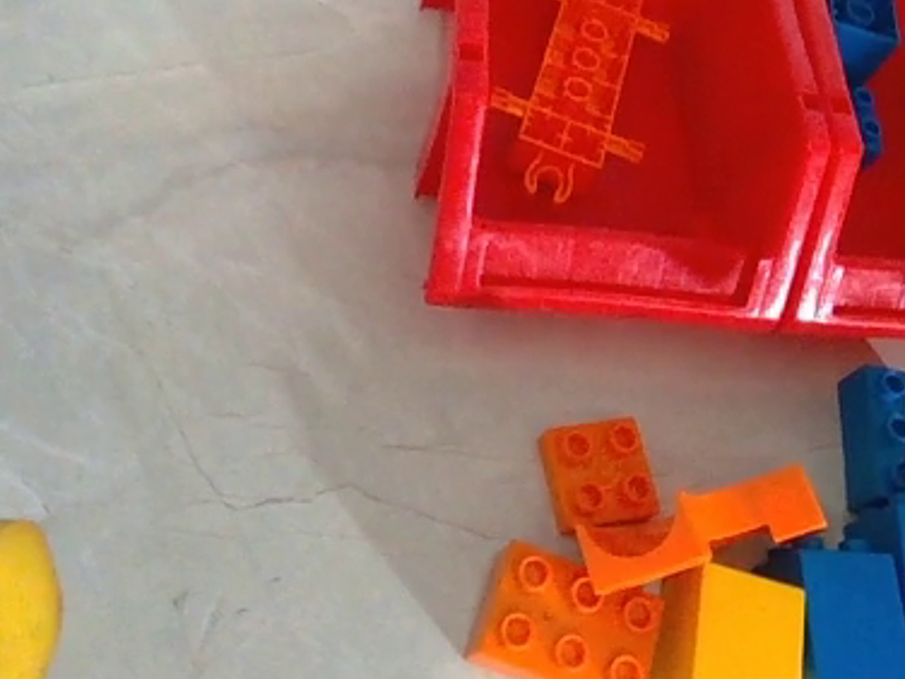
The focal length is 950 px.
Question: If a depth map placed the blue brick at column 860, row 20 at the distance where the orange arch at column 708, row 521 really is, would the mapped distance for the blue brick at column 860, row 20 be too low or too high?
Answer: too low

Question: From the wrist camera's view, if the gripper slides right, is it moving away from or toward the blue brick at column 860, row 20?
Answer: toward

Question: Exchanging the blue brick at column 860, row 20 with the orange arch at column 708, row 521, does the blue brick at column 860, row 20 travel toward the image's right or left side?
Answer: left

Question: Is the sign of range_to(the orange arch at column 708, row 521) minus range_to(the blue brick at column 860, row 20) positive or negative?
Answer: negative

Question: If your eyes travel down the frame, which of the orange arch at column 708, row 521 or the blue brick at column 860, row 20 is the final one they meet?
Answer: the orange arch

